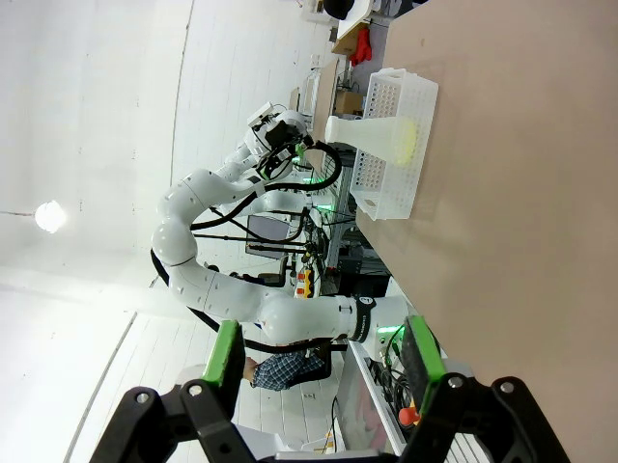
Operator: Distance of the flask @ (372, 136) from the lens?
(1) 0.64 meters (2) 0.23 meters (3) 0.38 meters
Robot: (1)
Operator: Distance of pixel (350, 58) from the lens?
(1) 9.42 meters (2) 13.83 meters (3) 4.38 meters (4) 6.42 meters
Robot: (3)
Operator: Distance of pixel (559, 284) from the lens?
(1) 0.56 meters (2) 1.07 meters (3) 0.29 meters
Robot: (3)
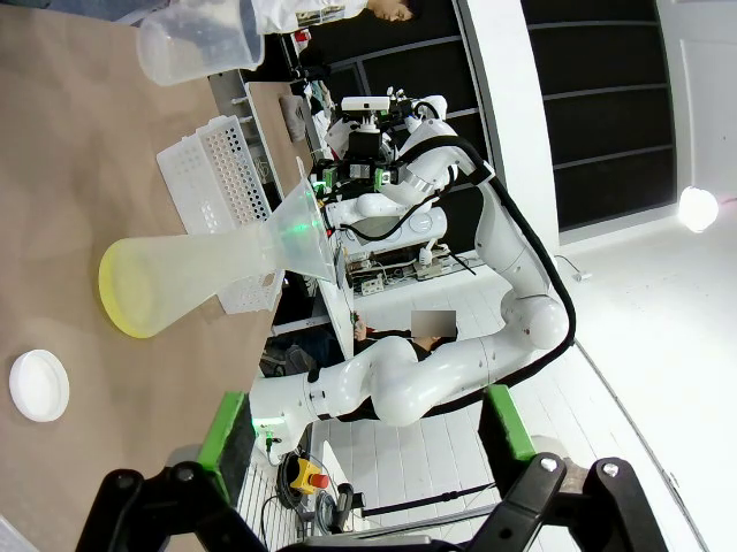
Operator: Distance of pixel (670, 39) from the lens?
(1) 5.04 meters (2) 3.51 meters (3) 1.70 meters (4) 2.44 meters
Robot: (2)
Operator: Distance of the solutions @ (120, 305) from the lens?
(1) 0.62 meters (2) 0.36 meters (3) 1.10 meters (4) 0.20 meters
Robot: (2)
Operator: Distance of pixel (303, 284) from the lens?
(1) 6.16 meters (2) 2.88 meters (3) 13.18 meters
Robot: (2)
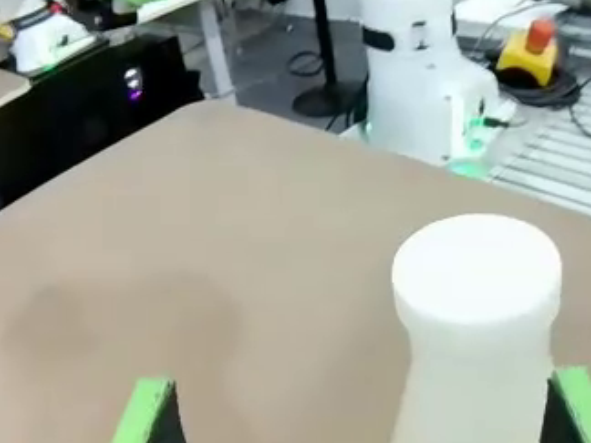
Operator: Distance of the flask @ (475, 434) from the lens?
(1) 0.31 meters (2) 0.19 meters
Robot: (2)
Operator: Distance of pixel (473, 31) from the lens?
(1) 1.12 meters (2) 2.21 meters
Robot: (1)
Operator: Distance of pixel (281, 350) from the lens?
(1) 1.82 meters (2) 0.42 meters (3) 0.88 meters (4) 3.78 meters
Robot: (2)
